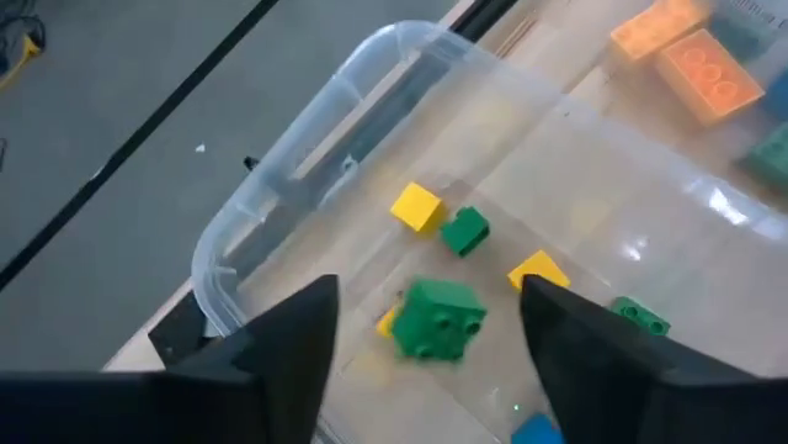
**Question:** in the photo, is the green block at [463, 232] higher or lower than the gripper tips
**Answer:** higher

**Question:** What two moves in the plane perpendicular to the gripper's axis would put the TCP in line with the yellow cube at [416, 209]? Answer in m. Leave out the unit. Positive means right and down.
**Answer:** (0.005, 0.037)

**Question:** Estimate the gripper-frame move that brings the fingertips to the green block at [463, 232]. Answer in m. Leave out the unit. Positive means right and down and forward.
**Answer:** (0.040, 0.053, 0.185)

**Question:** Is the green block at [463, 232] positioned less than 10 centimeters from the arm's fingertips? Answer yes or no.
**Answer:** no

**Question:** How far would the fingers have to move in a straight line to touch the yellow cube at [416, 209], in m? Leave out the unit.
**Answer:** 0.199

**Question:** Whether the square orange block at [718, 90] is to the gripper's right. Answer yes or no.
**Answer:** yes

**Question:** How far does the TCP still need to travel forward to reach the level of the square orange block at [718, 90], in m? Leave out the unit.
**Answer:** 0.197

